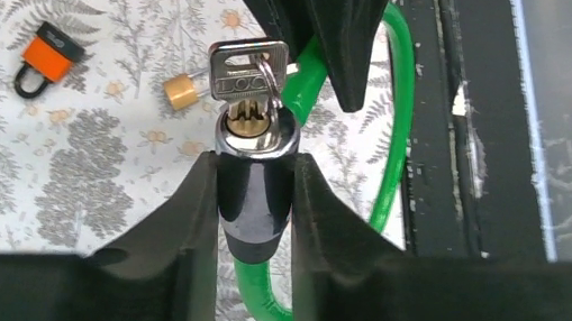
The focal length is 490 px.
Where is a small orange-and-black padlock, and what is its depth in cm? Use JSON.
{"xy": [53, 51], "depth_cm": 45.1}
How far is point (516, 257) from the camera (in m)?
0.439
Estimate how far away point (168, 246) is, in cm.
8.0
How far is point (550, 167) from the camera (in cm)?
45.3
